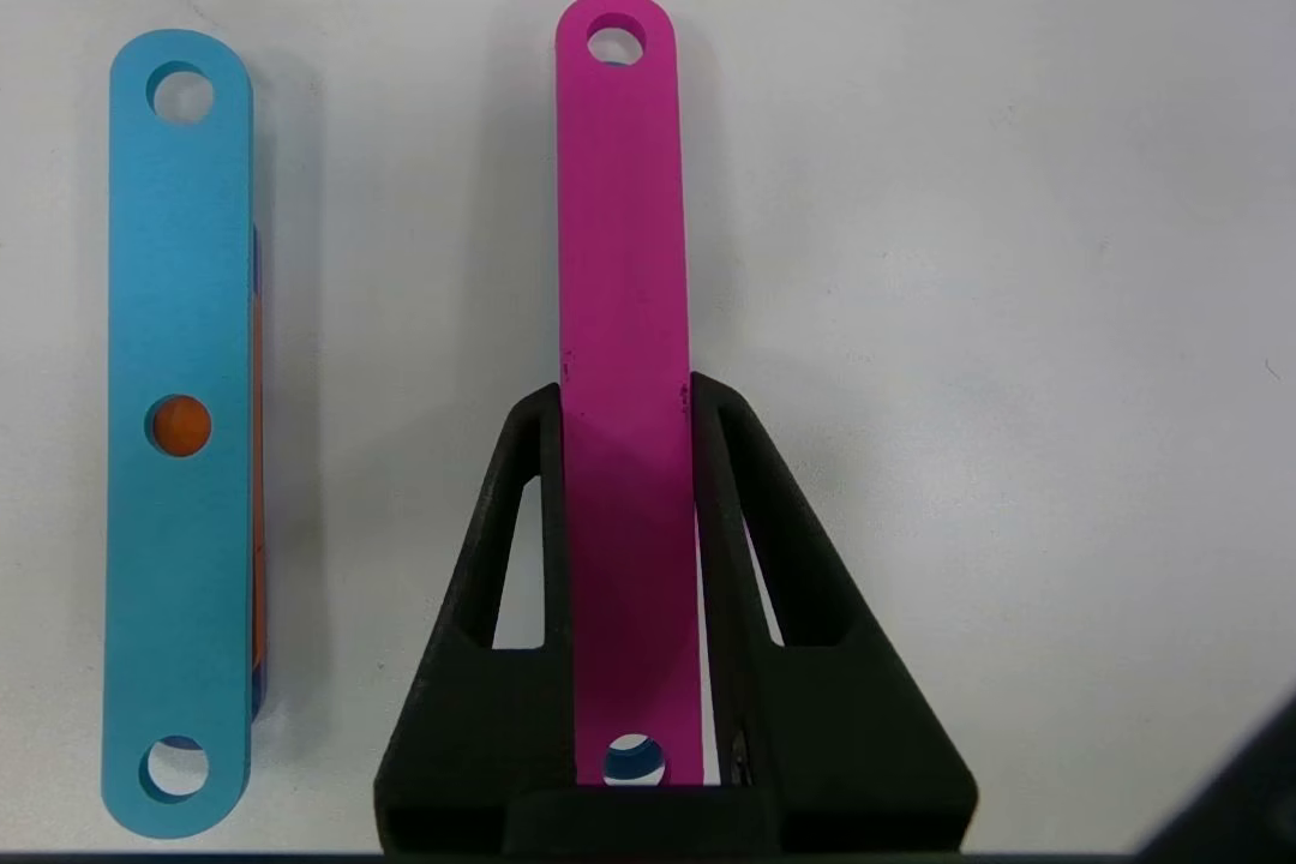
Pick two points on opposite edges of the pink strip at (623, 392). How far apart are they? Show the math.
Real size ≈ 2.1 cm
Endpoints: (560, 396), (691, 389)
Apparent size = √((691 − 560)² + (396 − 389)²) = 131 px
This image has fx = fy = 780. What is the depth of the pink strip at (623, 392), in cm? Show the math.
Distance from the camera = focal length × real size / apparent size = 780 × 2.1 / 131 = 12.5 cm
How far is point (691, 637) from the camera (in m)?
0.122
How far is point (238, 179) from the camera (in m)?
0.119
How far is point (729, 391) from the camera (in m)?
0.125
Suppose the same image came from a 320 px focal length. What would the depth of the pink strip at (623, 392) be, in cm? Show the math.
Distance from the camera = focal length × real size / apparent size = 320 × 2.1 / 131 = 5.1 cm
